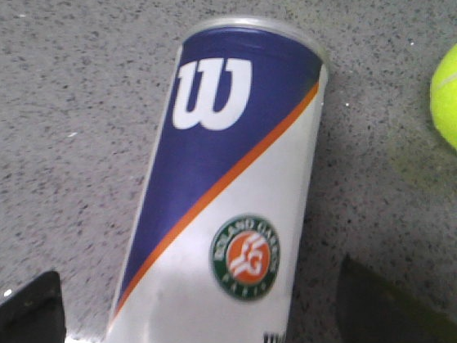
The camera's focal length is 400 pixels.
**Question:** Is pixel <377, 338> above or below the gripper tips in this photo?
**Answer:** below

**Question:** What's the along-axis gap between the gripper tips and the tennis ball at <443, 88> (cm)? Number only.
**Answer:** 9.4

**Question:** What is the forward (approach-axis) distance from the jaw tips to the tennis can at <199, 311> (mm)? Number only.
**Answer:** 19

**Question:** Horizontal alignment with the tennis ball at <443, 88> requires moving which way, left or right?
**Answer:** right

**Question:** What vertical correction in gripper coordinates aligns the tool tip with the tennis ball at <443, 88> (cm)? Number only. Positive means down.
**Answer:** -4.7

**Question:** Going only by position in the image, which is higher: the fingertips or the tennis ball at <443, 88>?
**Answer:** the tennis ball at <443, 88>

